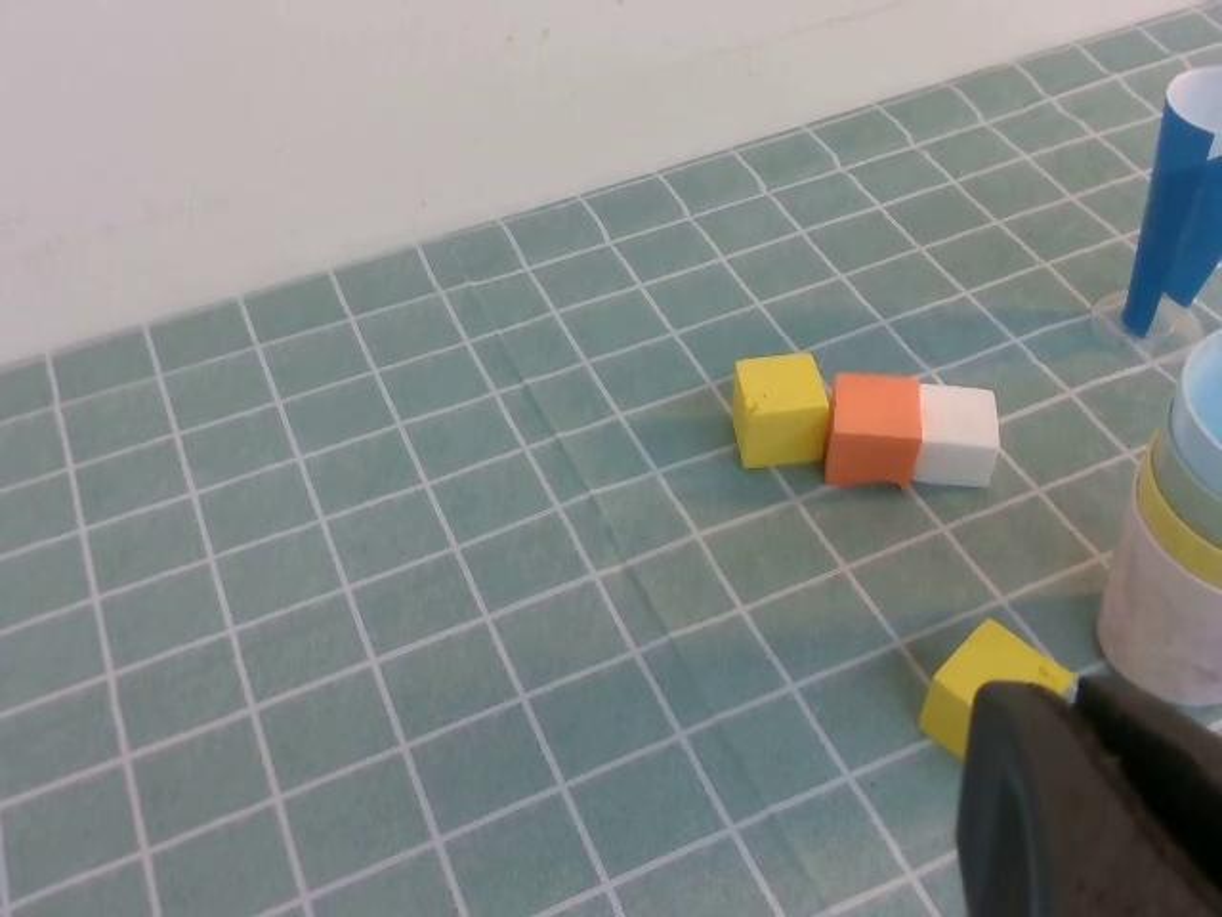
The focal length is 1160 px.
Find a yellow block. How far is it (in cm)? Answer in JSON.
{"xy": [783, 411], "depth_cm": 49.5}
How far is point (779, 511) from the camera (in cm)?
50.4
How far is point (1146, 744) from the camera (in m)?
0.099
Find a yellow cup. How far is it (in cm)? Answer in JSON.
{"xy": [1173, 533], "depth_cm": 37.4}
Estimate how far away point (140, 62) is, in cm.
51.8
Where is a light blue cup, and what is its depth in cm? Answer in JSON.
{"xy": [1194, 440], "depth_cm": 35.2}
